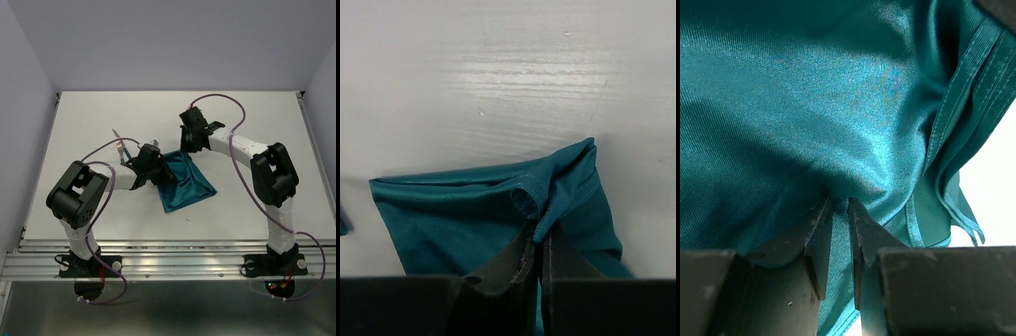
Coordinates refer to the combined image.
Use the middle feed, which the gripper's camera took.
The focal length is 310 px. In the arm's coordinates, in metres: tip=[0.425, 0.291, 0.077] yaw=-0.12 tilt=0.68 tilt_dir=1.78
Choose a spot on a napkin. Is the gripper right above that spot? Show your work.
Napkin: pixel (451, 215)
Where the gripper would land: (564, 196)
Offset right in the image ~ -0.073 m
Offset up in the image ~ -0.014 m
Image right, in the arm's axes = (cos(yaw), sin(yaw)) = (cos(-0.12), sin(-0.12)) = (0.993, -0.120)
Image up, in the arm's axes = (-sin(yaw), cos(yaw)) = (0.120, 0.993)
Move = offset right * image right + offset up * image up = -0.073 * (0.993, -0.120) + (-0.014) * (0.120, 0.993) = (-0.074, -0.005) m
Target = tip + move = (0.425, 0.291) + (-0.074, -0.005) = (0.351, 0.286) m
Length of the move = sqrt((-0.074)**2 + (-0.005)**2) = 0.074 m
Lined up (within 0.02 m)? 0.074 >= 0.02, so no
